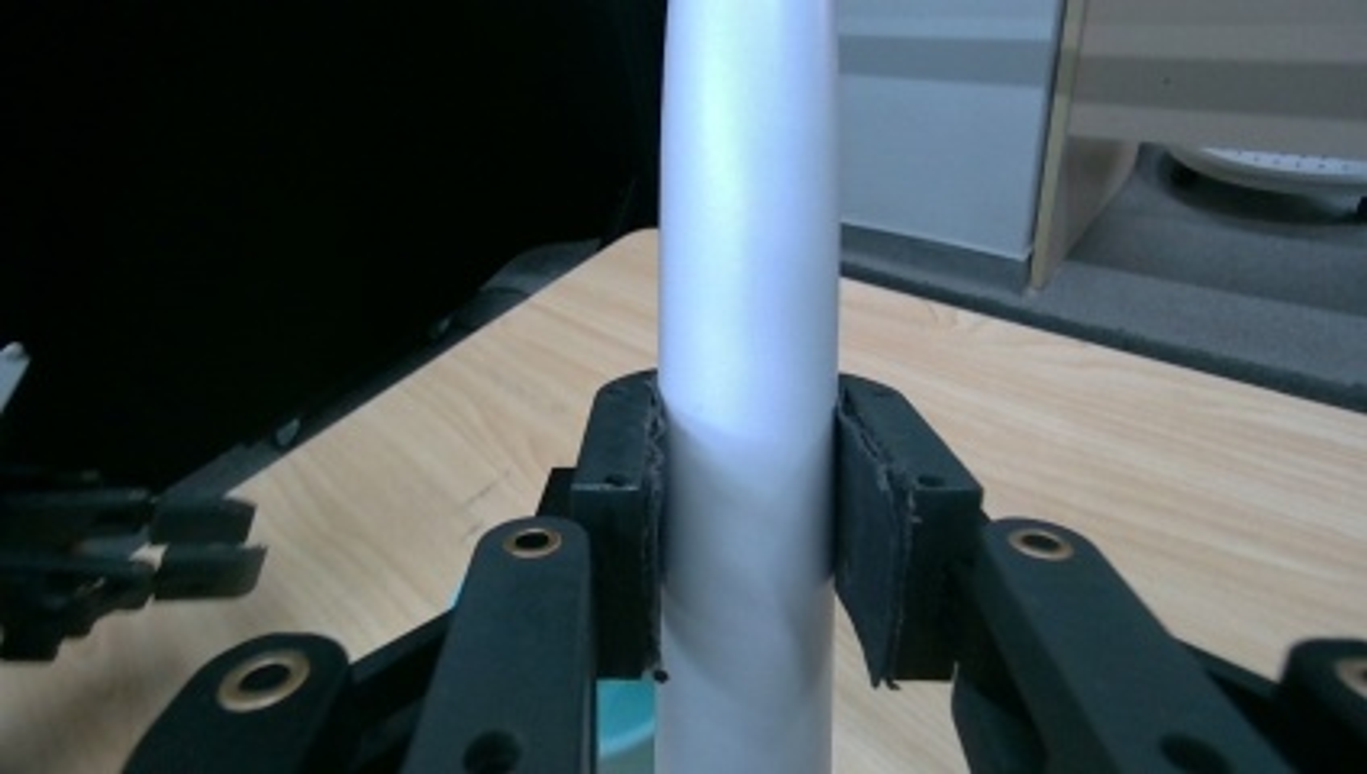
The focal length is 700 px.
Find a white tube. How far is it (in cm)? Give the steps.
Position in the image: (746, 191)
Edge pixels: (661, 386), (831, 387)
Apparent size = √((831 - 661)² + (387 - 386)²) = 170 px
Real size ≈ 2.2 cm
Depth = focal length · real size / apparent size = 700 · 2.2 / 170 = 9.1 cm
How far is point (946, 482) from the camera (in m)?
0.073
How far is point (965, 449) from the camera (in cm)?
35.7
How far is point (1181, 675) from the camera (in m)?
0.053
